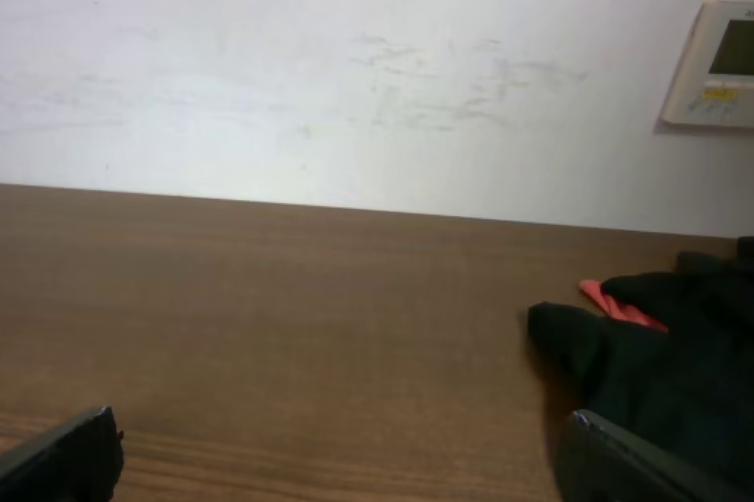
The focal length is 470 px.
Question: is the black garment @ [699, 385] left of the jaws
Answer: nope

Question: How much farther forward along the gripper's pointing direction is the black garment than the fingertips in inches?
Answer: 7.4

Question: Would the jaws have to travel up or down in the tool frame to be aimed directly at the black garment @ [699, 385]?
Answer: down

